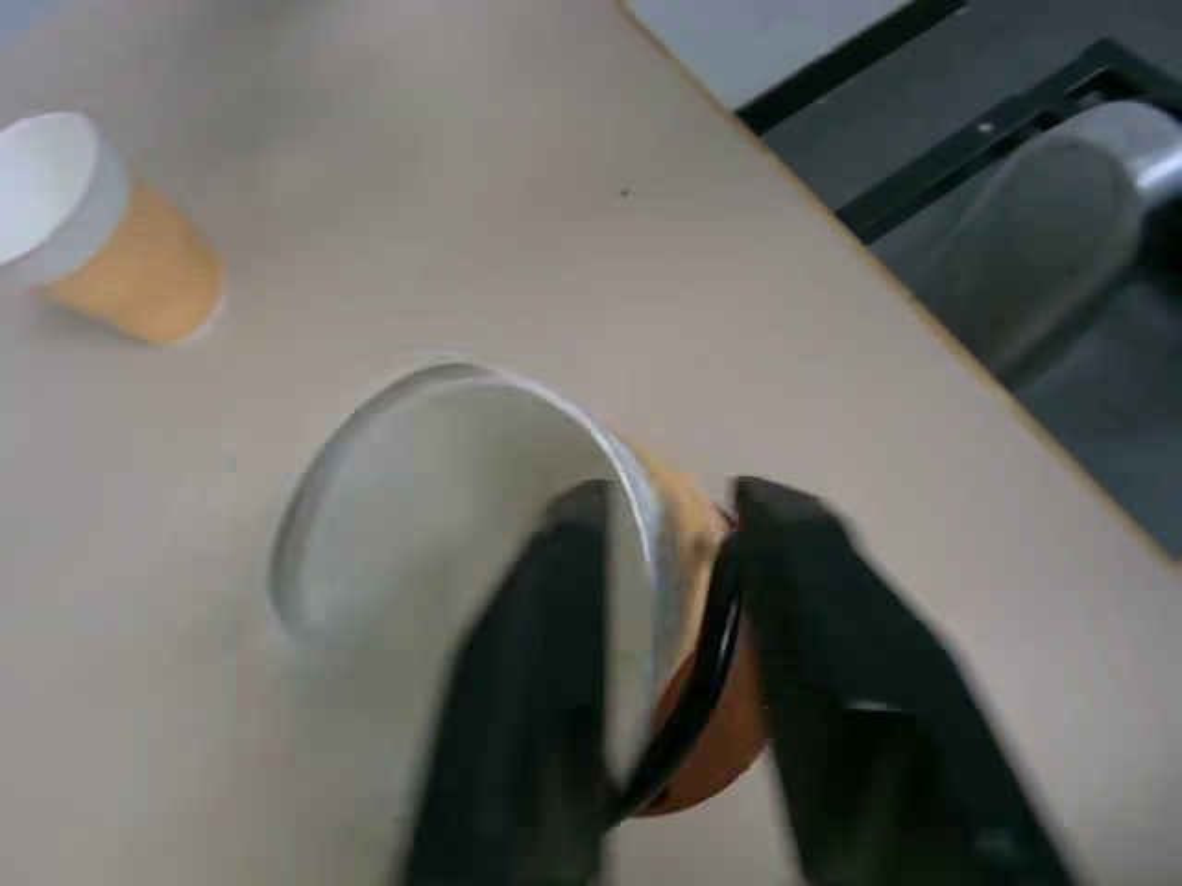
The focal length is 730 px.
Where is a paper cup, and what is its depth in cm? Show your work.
Position in the image: (93, 239)
Edge pixels: (40, 291), (149, 183)
Size in the image = sqrt((149 - 40)^2 + (291 - 183)^2) = 153 px
True size: about 6.0 cm
Distance from the camera = focal length * true size / size in the image = 730 * 6.0 / 153 = 28.6 cm
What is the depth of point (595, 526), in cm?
8.4
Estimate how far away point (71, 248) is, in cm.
27.1
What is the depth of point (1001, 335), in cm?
43.5
